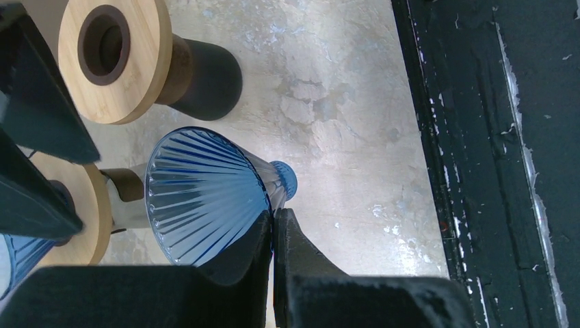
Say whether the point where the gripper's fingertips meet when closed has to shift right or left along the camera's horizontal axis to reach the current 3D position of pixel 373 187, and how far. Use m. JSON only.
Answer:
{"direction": "right", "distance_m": 0.087}

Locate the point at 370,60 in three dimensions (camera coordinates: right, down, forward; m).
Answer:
(0.075, -0.105, 0.290)

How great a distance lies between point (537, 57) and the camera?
9.13 inches

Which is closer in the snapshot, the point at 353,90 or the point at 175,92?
the point at 175,92

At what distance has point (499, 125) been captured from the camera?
0.807 feet

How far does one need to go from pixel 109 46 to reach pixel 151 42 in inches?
2.56

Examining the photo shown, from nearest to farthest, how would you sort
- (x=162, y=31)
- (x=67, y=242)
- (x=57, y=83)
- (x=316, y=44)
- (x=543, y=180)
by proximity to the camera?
(x=57, y=83) → (x=162, y=31) → (x=543, y=180) → (x=67, y=242) → (x=316, y=44)

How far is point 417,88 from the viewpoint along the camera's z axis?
10.75 inches

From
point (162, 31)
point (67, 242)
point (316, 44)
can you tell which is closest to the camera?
point (162, 31)

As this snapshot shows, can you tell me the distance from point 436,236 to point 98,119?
0.312m

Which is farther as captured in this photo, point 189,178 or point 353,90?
point 353,90

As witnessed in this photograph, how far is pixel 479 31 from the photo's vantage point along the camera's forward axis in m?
0.248

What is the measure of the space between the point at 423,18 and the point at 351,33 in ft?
0.220

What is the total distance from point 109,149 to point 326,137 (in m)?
0.341

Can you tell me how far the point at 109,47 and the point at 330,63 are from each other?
203 mm

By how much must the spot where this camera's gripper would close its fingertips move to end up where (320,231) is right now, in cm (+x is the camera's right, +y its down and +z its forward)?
(3.6, 4.6, 16.9)

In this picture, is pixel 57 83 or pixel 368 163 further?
pixel 368 163

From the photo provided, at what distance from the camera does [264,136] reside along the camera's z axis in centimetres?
33.9

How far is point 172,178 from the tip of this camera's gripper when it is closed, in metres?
0.065

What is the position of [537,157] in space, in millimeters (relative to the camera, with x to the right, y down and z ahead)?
(197, -7, 235)

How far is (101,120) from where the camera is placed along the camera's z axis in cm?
23.4

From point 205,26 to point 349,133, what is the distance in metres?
0.228

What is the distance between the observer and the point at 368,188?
0.971ft

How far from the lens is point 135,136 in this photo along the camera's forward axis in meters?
0.419

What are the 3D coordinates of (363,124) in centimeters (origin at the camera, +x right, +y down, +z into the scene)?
(6.9, -4.3, 29.5)

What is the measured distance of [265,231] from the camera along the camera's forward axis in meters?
0.111

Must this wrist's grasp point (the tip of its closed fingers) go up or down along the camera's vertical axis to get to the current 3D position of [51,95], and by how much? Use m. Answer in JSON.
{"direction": "up", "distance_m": 0.061}
